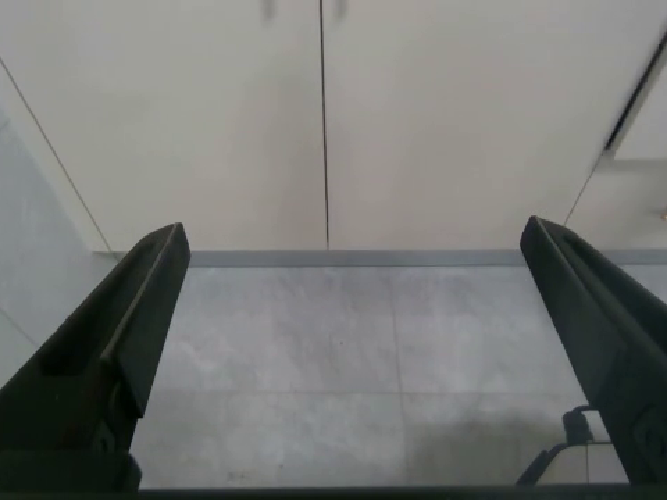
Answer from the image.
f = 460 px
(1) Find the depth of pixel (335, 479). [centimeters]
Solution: 72 cm
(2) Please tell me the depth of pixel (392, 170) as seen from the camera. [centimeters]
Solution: 72 cm
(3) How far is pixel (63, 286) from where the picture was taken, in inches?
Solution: 30 in
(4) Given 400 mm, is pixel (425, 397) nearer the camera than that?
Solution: no
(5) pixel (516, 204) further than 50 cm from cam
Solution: yes
